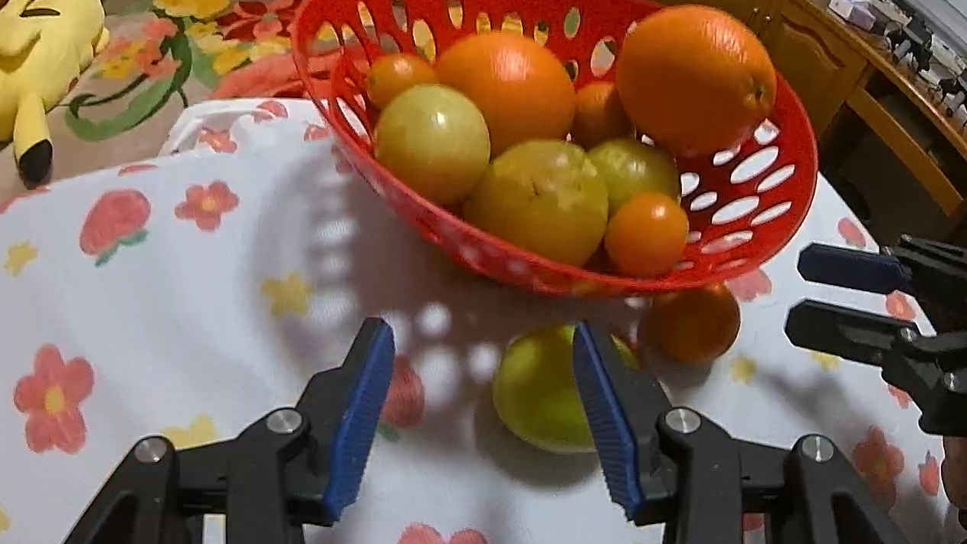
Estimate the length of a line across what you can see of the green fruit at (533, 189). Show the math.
Physical span ≈ 5.3 cm
Edge pixels: (488, 168), (606, 224)
Apparent span = √((606 − 488)² + (224 − 168)²) = 131 px
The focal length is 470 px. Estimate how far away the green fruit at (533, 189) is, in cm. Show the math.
Depth = focal length × physical span / apparent span = 470 × 5.3 / 131 = 19.0 cm
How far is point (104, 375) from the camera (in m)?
0.146
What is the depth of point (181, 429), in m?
0.144
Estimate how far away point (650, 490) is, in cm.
6.3
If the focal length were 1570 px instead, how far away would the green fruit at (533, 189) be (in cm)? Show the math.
Depth = focal length × physical span / apparent span = 1570 × 5.3 / 131 = 63.5 cm
